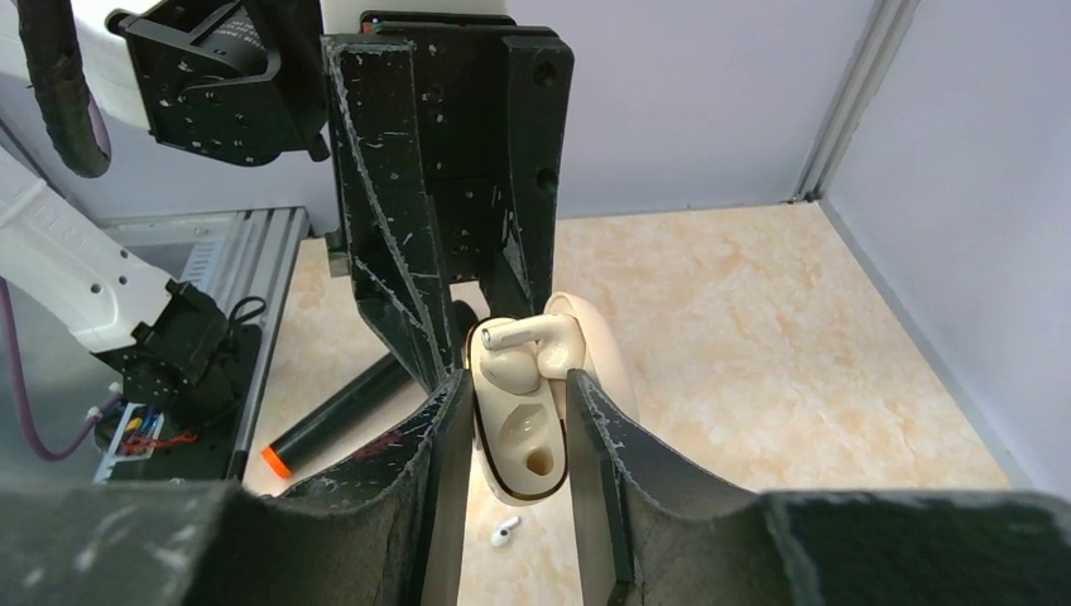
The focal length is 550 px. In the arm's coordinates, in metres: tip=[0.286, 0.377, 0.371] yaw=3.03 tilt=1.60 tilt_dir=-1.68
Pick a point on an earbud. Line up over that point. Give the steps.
Earbud: at (552, 328)
Spot straight below the gripper: below the picture
Gap right in the picture ≈ 0.009 m
Gap up in the picture ≈ 0.012 m
Picture right, in the arm's axes = (cos(yaw), sin(yaw)) = (cos(3.03), sin(3.03)) = (-0.994, 0.111)
Picture up, in the arm's axes = (-sin(yaw), cos(yaw)) = (-0.111, -0.994)
Move = gap right × picture right + gap up × picture up = 0.009 × (-0.994, 0.111) + 0.012 × (-0.111, -0.994) = (-0.010, -0.011) m
Goal = tip + move = (0.286, 0.377) + (-0.010, -0.011) = (0.276, 0.366) m
Distance to move = √((-0.010)² + (-0.011)²) = 0.015 m
Lined up to begin with (within 0.02 m)? 0.015 < 0.02, so yes
